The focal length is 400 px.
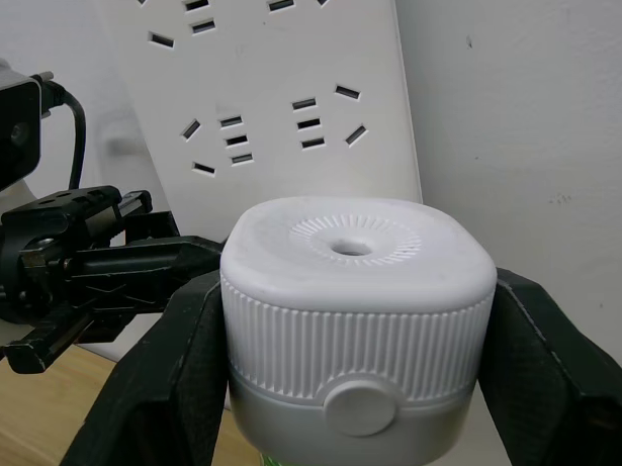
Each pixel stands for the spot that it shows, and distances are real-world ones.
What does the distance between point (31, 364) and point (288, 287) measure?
107 millimetres

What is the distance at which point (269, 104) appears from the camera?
0.129 meters

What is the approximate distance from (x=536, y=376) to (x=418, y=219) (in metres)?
0.049

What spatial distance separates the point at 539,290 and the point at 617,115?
11.1 centimetres

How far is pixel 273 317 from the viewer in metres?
0.066

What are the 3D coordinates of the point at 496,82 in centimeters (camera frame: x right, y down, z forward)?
(7.0, -5.7, 14.8)

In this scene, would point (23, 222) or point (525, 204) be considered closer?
point (23, 222)

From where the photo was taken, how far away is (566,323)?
0.221ft

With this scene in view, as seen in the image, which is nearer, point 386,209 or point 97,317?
point 386,209

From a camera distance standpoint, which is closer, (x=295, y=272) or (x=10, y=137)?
(x=295, y=272)

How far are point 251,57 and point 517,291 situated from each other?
0.330 feet

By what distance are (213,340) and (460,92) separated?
13.1 cm

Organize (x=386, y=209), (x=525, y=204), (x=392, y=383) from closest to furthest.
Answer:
(x=392, y=383) → (x=386, y=209) → (x=525, y=204)

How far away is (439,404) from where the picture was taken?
72 millimetres

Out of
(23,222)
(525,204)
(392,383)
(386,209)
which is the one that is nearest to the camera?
(392,383)

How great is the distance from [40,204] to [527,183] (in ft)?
0.622

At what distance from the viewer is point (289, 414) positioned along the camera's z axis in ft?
0.236

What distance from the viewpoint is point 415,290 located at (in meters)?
0.066

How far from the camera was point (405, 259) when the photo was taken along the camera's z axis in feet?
0.256

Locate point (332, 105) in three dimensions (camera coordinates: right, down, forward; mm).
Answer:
(7, -41, 127)

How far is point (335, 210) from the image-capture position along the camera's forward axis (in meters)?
0.107

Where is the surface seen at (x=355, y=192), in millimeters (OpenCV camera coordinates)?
(16, -14, 140)

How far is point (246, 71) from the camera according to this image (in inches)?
4.94
